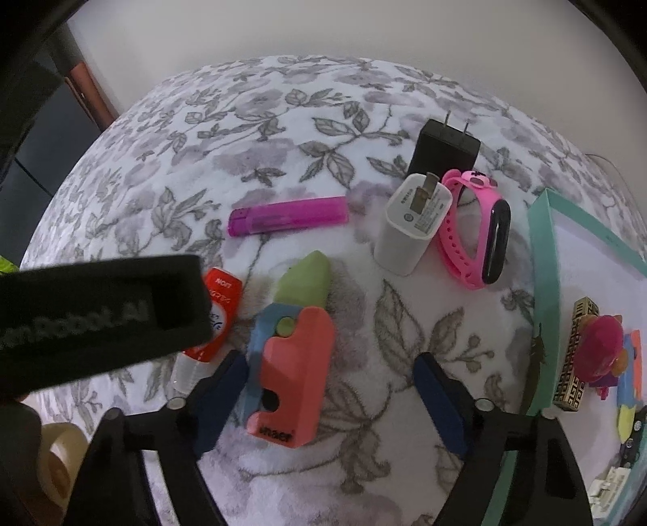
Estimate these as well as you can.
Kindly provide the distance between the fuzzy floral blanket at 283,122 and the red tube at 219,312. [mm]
198 mm
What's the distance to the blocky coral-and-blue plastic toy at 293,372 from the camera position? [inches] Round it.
4 in
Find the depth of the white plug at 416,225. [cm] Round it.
11 cm
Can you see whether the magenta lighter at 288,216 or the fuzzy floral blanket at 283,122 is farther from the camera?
The fuzzy floral blanket
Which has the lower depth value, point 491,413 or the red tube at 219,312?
Point 491,413
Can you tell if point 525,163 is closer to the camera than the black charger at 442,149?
No
